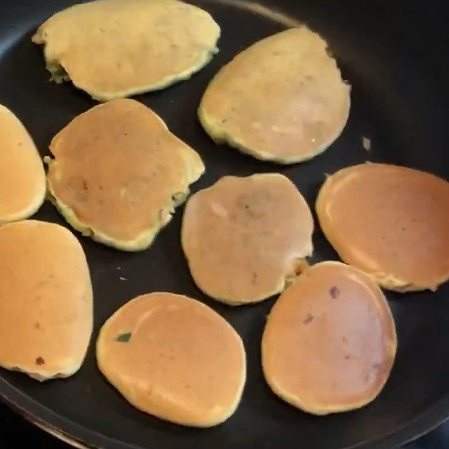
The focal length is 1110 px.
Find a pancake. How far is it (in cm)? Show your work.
Position in the image: (30, 299)
Opposite edges: (15, 222), (47, 378)
Size in pixels = sqrt((47 - 15)^2 + (378 - 222)^2) = 159 px
Physical size ≈ 7.4 cm
Depth = focal length * physical size / size in pixels = 1110 * 7.4 / 159 = 51.7 cm
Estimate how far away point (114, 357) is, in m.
0.513
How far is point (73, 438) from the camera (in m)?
0.470
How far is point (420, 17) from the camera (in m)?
0.614
